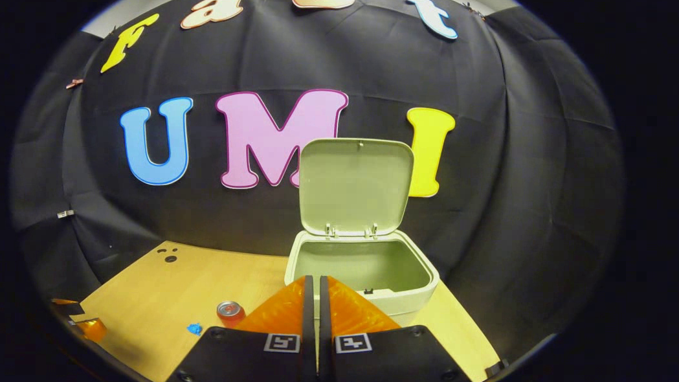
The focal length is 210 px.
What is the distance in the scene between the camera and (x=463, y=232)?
2.283ft

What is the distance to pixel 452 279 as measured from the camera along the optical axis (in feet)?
2.49

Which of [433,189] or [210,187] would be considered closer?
[210,187]

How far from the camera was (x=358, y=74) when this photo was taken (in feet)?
1.53

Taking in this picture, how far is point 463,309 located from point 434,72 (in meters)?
0.78

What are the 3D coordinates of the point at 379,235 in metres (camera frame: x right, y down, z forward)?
(0.079, 0.096, 0.385)

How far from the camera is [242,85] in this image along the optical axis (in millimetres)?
436

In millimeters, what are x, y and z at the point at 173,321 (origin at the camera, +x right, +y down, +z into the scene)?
(-418, 399, 297)

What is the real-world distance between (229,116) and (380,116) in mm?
404

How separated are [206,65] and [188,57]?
8.7 cm

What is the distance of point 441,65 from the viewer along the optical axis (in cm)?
46.7

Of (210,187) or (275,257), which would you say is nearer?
(210,187)

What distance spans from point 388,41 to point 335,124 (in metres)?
0.34

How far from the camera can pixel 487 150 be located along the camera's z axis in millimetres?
582

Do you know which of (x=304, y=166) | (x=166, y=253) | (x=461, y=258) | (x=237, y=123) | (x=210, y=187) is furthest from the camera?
(x=461, y=258)

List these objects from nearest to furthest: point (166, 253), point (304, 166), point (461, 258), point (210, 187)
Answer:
point (304, 166), point (210, 187), point (166, 253), point (461, 258)

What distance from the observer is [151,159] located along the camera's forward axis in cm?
44.5

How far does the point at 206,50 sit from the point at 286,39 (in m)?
0.24

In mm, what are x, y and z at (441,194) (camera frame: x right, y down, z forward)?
(336, 13, 624)

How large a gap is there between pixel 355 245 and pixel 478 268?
25.05 inches

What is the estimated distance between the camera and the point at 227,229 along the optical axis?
2.052 feet

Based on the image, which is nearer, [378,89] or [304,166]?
[304,166]

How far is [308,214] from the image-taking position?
365mm
